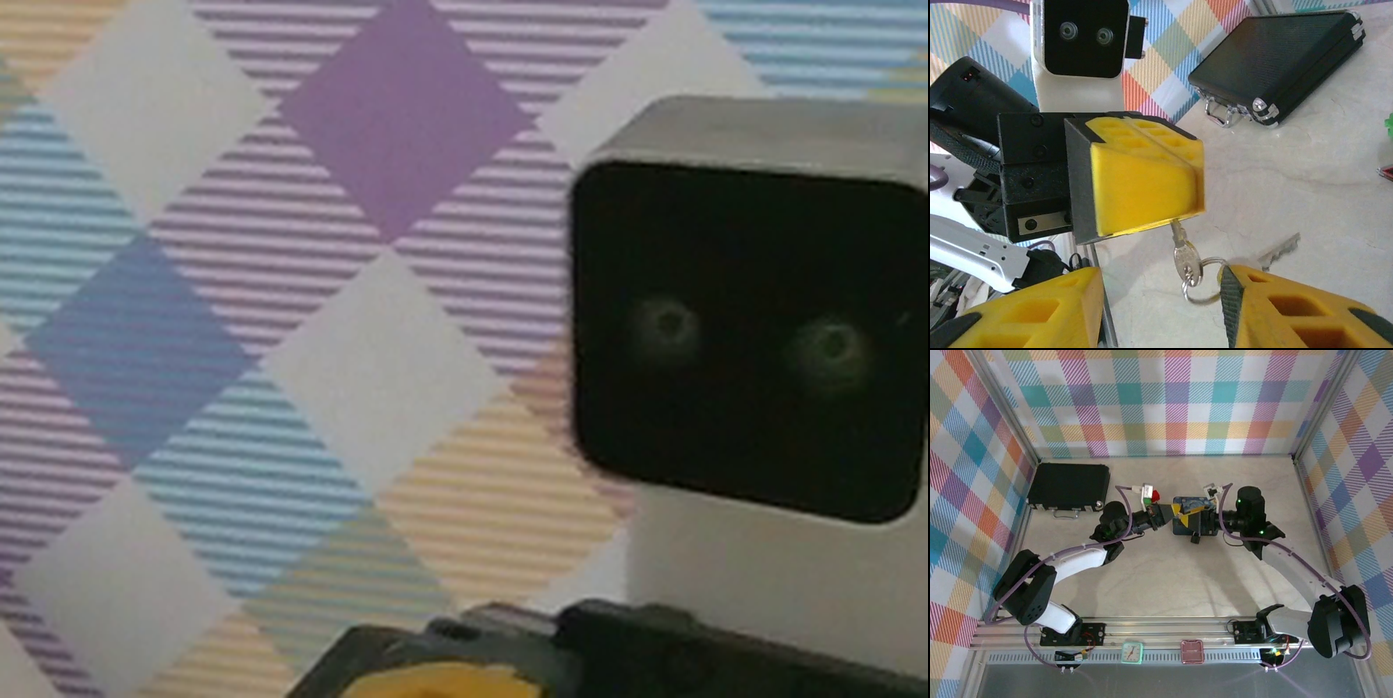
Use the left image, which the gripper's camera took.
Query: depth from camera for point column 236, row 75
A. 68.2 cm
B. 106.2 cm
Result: A
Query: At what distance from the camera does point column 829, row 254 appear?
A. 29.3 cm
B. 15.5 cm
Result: B
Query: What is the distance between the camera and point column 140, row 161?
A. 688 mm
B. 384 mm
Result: A
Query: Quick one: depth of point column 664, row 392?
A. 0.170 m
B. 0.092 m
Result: A
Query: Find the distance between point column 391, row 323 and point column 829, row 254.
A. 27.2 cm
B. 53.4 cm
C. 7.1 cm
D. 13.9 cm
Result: B
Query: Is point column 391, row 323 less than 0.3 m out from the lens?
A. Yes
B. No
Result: B
